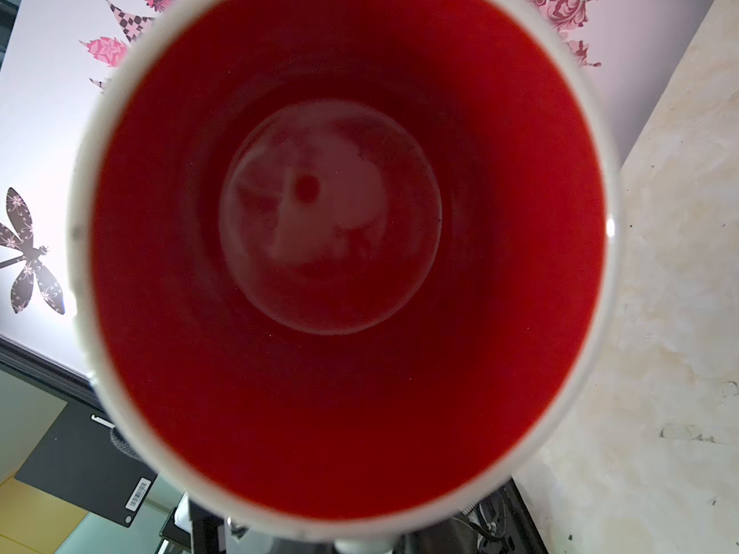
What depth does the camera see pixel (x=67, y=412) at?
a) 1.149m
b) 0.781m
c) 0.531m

b

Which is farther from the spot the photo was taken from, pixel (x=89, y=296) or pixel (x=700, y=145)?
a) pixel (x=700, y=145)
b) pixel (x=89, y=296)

a

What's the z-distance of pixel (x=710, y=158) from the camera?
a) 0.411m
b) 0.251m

a

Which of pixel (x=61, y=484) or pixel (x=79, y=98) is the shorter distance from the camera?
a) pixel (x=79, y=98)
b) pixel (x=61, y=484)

a

